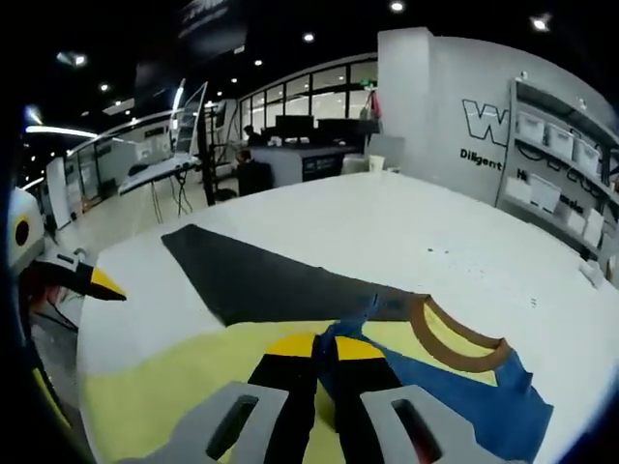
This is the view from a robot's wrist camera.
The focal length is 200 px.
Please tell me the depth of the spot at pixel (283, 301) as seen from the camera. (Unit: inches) I'd estimate 8.9 inches.
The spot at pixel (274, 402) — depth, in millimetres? Around 49 millimetres.
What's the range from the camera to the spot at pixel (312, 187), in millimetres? Estimated at 628 millimetres.
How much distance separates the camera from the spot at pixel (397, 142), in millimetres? It's about 1925 millimetres away.
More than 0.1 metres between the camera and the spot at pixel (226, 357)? yep
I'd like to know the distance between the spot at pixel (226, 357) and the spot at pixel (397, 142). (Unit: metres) About 2.319 metres apart.
